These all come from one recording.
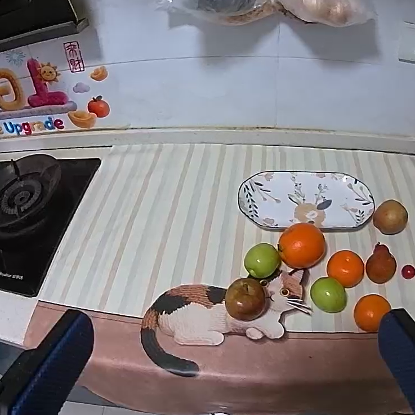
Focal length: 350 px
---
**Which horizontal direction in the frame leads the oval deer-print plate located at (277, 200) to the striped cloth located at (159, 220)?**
left

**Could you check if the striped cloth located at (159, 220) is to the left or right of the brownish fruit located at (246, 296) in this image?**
left

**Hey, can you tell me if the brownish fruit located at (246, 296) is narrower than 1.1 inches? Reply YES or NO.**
NO

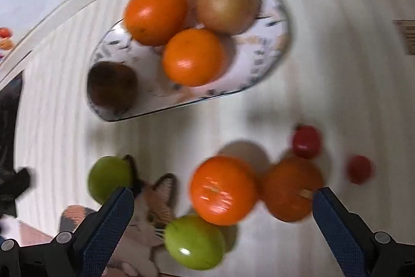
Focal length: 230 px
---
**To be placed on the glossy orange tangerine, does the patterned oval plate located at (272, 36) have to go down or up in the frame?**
down

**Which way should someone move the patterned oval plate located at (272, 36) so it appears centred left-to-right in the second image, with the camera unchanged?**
left

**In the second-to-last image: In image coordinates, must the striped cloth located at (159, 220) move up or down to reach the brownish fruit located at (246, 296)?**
down

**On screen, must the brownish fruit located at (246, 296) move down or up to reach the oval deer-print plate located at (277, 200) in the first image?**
up

